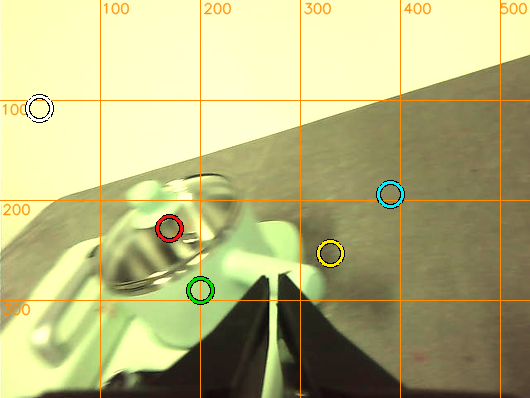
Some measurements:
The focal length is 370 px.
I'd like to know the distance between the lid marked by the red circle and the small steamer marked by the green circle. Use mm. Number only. 74
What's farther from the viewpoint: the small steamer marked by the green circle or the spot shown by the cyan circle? spot shown by the cyan circle
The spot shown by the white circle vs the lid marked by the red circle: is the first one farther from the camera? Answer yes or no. yes
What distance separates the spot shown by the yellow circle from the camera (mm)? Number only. 448
